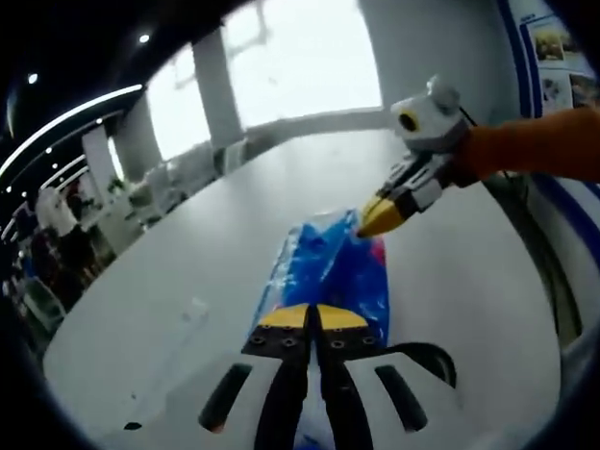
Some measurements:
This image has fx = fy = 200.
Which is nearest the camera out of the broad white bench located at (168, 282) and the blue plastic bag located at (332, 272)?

the blue plastic bag

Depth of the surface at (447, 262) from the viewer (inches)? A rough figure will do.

approximately 11 inches

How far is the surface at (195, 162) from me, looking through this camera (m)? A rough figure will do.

approximately 2.06 meters

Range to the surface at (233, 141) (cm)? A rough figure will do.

approximately 254 centimeters

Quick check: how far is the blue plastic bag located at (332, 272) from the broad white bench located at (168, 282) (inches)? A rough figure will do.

approximately 16 inches

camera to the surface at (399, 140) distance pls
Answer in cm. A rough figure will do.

approximately 98 centimeters

